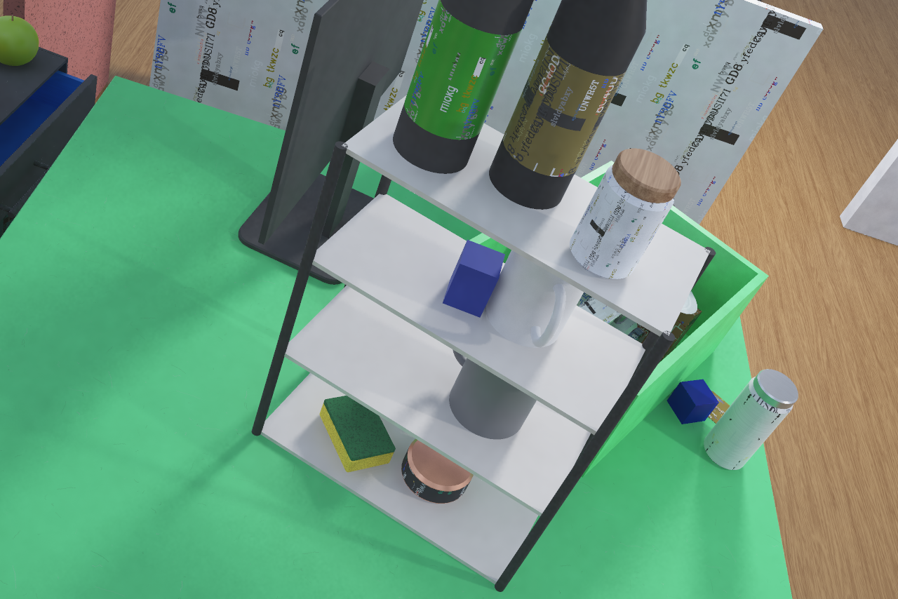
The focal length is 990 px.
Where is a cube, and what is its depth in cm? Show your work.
Position in the image: (692, 401)
Edges: (675, 413), (710, 389)
Size in the image = √((710 − 675)² + (413 − 389)²) = 42 px
Physical size ≈ 6.0 cm
Depth = focal length × physical size ÷ size in the image = 990 × 6.0 ÷ 42 = 141.4 cm
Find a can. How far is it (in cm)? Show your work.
Position in the image: (433, 475)
Edges: (403, 459), (461, 495)
Size in the image = √((461 − 403)² + (495 − 459)²) = 68 px
Physical size ≈ 8.1 cm
Depth = focal length × physical size ÷ size in the image = 990 × 8.1 ÷ 68 = 117.9 cm
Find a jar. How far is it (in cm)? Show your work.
Position in the image: (624, 213)
Edges: (593, 274), (657, 154)
Size in the image = √((657 − 593)² + (274 − 154)²) = 136 px
Physical size ≈ 11.8 cm
Depth = focal length × physical size ÷ size in the image = 990 × 11.8 ÷ 136 = 85.9 cm
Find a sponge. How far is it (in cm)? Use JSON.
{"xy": [356, 433], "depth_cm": 118.9}
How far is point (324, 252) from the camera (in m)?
1.013
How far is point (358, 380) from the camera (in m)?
1.098
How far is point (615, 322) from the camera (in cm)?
142.0
